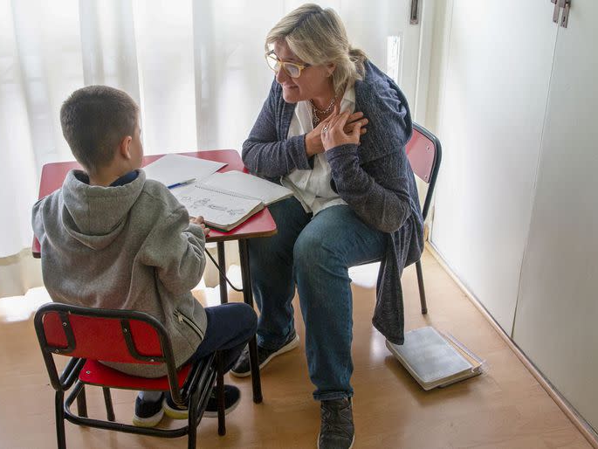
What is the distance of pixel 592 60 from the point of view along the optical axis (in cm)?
167

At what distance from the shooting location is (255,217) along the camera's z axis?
164 cm

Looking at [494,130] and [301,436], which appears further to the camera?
[494,130]

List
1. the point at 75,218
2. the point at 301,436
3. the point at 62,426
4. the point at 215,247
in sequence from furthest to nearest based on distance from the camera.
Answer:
the point at 215,247, the point at 301,436, the point at 62,426, the point at 75,218

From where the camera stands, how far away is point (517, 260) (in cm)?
213

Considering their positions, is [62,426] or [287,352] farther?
[287,352]

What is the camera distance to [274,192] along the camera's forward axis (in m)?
1.77

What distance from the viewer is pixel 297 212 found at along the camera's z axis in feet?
6.60

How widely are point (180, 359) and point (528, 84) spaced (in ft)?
4.34

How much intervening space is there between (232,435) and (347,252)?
618 millimetres

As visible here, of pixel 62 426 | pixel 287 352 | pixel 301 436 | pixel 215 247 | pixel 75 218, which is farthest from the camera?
pixel 215 247

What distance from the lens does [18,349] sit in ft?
7.16

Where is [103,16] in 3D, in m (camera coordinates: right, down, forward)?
(-0.66, -0.70, 2.16)

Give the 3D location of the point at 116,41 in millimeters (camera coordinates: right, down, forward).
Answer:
(-626, -627, 2198)

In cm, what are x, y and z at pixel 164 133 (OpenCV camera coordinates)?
(-50, -34, 238)

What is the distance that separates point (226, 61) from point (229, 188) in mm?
744

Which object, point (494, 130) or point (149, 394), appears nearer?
point (149, 394)

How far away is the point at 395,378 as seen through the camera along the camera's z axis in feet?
6.80

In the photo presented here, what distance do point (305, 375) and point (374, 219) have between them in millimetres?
620

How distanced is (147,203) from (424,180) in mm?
1111

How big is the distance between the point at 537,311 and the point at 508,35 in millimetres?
880

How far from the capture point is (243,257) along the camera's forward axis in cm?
176

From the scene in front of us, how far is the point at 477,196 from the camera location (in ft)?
7.81
